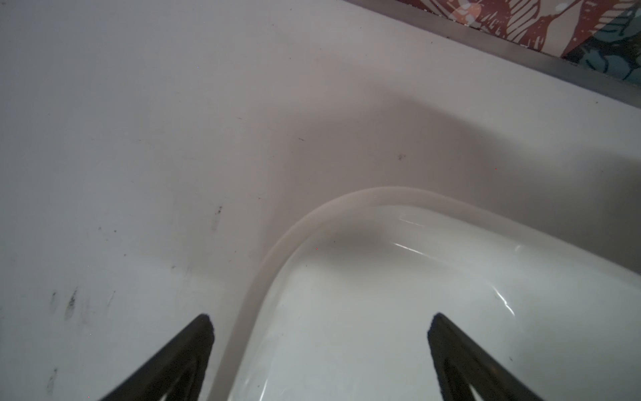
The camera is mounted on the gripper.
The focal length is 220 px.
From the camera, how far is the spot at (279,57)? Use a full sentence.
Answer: Along the camera's viewing axis, the spot at (279,57) is 14.3 centimeters out.
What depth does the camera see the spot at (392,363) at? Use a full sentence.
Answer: The distance between the lens and the spot at (392,363) is 12.6 centimeters.
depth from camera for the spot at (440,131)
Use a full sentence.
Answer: The photo places the spot at (440,131) at a depth of 14.4 centimeters.
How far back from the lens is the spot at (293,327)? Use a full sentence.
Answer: The spot at (293,327) has a depth from the camera of 12.5 centimeters.
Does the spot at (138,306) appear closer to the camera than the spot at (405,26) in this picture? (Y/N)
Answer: Y
